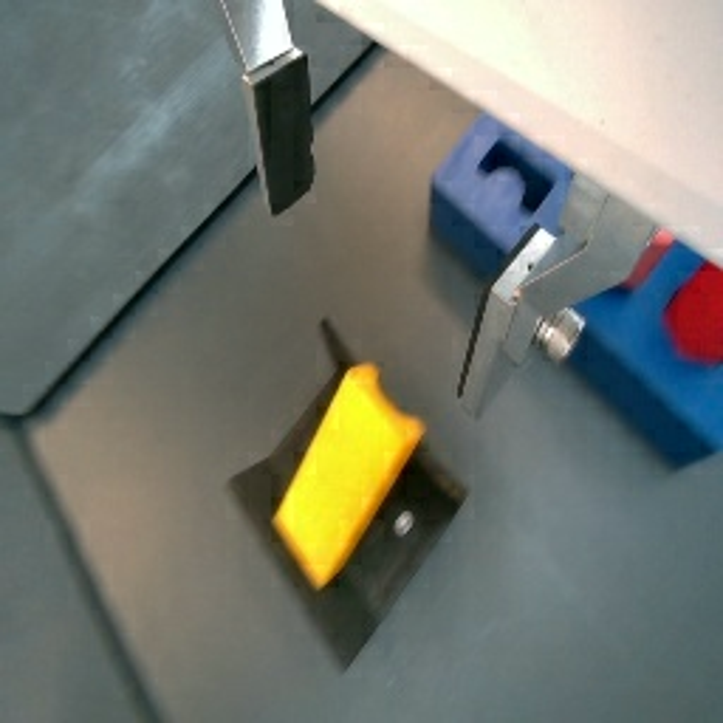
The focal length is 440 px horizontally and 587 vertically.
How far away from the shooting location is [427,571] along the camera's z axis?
0.999 ft

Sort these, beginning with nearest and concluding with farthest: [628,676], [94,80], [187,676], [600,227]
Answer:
[600,227]
[628,676]
[187,676]
[94,80]

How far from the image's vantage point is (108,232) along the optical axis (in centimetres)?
37.0

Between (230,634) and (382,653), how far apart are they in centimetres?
10.8

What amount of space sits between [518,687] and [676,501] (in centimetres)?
14.4

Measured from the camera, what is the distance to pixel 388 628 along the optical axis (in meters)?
0.298

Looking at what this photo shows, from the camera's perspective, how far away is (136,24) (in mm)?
359

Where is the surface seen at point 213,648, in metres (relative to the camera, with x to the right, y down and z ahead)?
(-0.099, 0.152, 0.308)

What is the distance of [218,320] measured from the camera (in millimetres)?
379

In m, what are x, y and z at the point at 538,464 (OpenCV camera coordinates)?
(0.132, 0.056, 0.315)

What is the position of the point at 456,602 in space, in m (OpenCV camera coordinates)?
(0.070, 0.123, 0.297)

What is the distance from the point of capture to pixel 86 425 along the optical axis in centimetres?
36.7

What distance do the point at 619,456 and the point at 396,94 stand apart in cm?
30.5

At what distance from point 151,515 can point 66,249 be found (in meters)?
0.179

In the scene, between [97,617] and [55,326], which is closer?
[97,617]

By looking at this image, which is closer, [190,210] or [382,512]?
[382,512]

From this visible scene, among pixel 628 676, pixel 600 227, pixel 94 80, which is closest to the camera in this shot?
pixel 600 227

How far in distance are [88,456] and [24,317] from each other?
0.100m

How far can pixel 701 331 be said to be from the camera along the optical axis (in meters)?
0.254

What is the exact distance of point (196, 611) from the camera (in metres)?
0.316

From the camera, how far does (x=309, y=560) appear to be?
28.5cm

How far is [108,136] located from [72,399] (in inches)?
6.66

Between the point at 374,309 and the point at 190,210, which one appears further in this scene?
the point at 190,210
